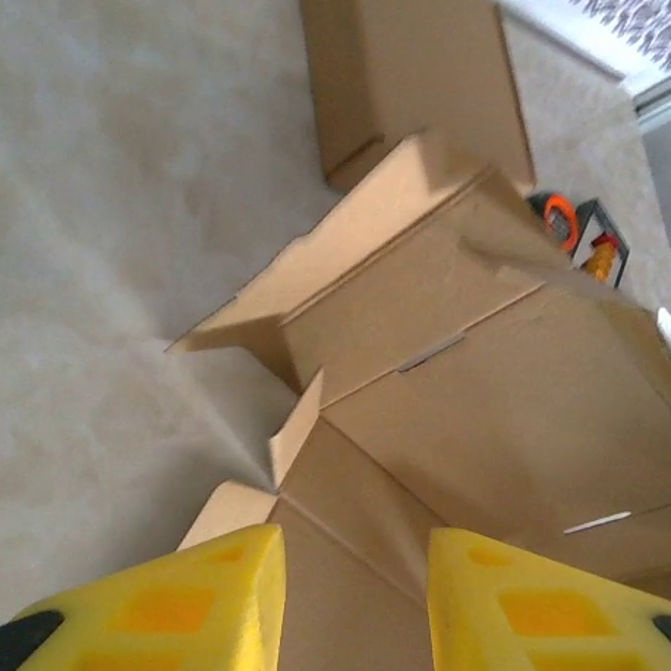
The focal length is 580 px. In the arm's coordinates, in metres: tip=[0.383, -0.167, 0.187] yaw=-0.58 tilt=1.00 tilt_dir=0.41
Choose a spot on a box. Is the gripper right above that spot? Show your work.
Box: pixel (406, 60)
Going straight down, the gripper lands at: (61, 543)
Error right in the picture ≈ 0.132 m
Error up in the picture ≈ 0.271 m
Picture right, in the arm's axes = (cos(yaw), sin(yaw)) = (cos(-0.58), sin(-0.58)) = (0.836, -0.548)
Picture up, in the arm's axes = (-sin(yaw), cos(yaw)) = (0.548, 0.836)
Move = error right · picture right + error up · picture up = 0.132 · (0.836, -0.548) + 0.271 · (0.548, 0.836) = (0.259, 0.154) m
Goal = tip + move = (0.383, -0.167) + (0.259, 0.154) = (0.642, -0.013) m
Length of the move = √(0.259² + 0.154²) = 0.301 m
Lined up (within 0.02 m)? 0.301 ≥ 0.02, so no
